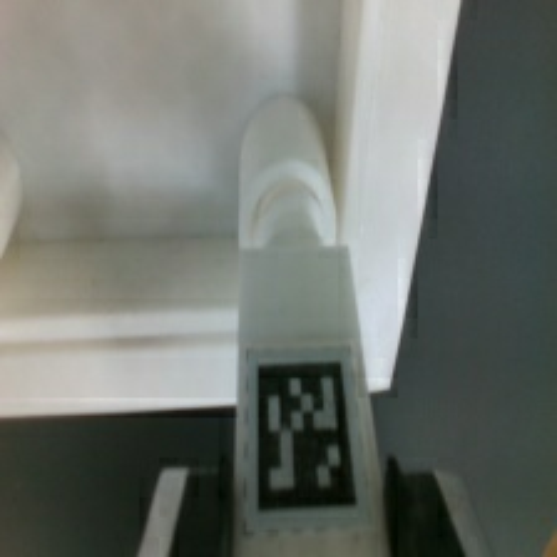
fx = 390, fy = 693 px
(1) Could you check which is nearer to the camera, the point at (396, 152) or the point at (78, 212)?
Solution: the point at (396, 152)
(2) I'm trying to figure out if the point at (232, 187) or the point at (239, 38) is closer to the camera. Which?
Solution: the point at (239, 38)
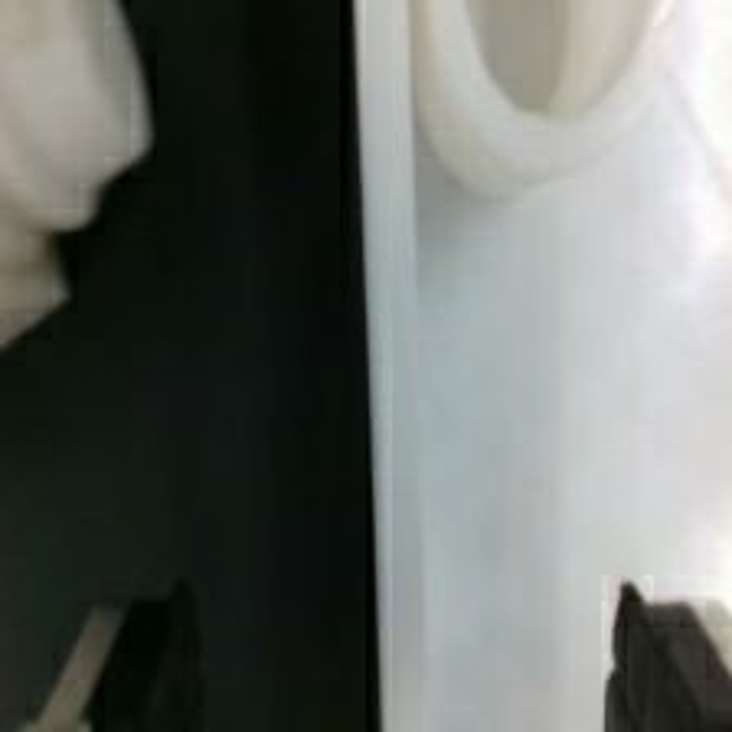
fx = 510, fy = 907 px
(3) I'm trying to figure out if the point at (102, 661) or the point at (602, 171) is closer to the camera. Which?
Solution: the point at (102, 661)
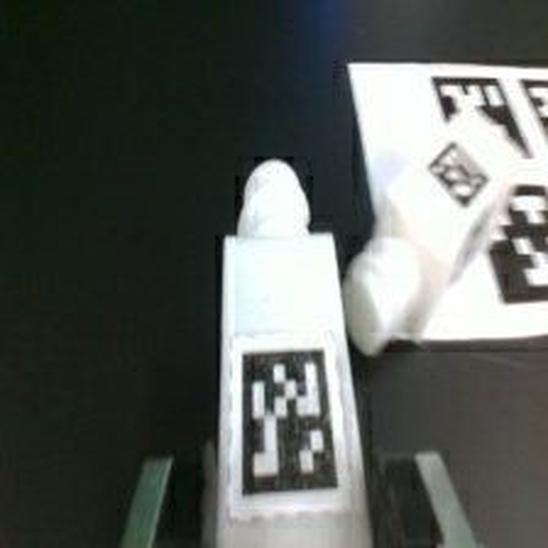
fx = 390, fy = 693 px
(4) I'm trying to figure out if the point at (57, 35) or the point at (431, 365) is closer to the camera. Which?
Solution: the point at (431, 365)
